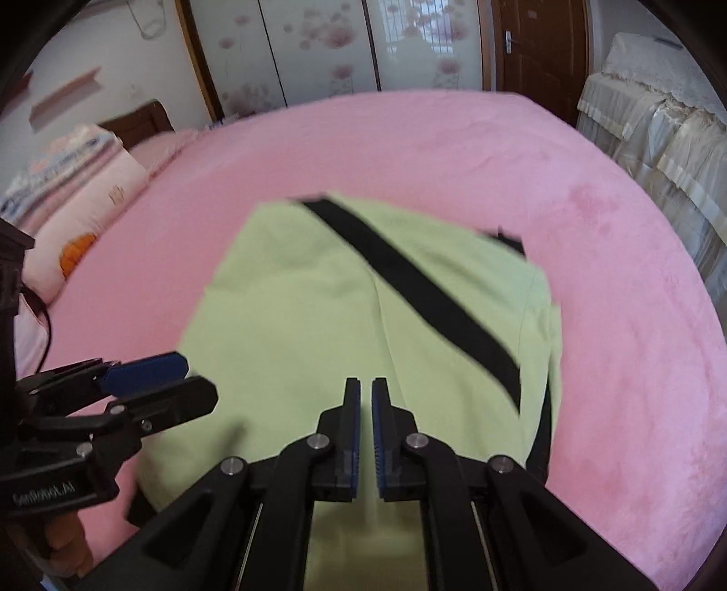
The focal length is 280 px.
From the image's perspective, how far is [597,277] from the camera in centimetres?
20.7

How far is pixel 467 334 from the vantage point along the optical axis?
0.608ft

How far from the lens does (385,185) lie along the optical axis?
14.17 inches

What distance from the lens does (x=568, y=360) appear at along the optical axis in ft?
0.553

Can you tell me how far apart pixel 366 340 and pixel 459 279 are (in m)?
0.090

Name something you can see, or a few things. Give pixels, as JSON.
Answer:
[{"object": "pink bed", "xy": [613, 272]}]

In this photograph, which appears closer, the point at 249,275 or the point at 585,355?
the point at 585,355

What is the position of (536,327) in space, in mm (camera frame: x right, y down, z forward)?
(131, 11, 182)

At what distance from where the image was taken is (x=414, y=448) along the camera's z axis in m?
0.072

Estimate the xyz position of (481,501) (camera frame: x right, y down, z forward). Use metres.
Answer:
(0.032, 0.051, 0.057)

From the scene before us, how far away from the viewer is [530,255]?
9.43 inches

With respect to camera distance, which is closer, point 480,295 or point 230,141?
point 480,295

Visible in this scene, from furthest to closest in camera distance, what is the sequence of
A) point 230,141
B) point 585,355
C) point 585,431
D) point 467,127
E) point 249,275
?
1. point 230,141
2. point 467,127
3. point 249,275
4. point 585,355
5. point 585,431

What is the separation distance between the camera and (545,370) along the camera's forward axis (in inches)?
6.42

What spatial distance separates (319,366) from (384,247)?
11.4cm

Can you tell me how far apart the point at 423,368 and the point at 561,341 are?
0.115m

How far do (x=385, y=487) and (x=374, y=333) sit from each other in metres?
0.132

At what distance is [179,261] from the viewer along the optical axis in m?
0.338
